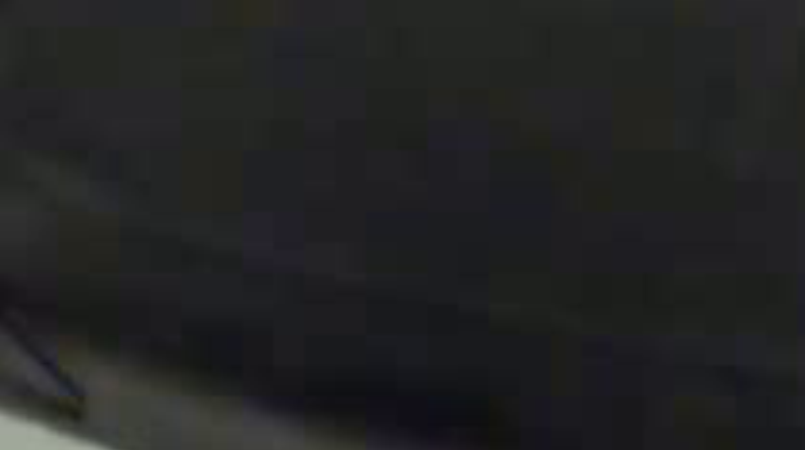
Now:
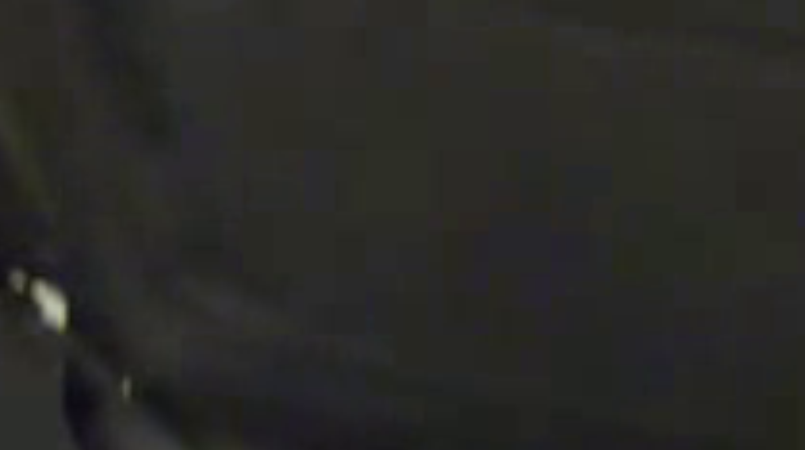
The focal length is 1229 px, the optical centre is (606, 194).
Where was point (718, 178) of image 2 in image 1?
[599, 50]
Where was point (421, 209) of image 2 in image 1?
[273, 81]
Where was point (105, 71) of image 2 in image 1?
out of view
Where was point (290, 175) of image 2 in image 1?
[132, 43]
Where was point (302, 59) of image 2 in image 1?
out of view
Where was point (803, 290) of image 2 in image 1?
[686, 175]
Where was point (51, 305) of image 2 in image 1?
out of view
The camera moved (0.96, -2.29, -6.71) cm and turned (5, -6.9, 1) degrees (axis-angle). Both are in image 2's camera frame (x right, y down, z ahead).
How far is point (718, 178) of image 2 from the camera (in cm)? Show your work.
In image 1: (599, 50)
Lens distortion: too large to triangulate
Depth by eye: about 77.8 cm
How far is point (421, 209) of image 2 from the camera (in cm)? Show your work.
In image 1: (273, 81)
Lens distortion: too large to triangulate
Depth by eye: about 83.0 cm
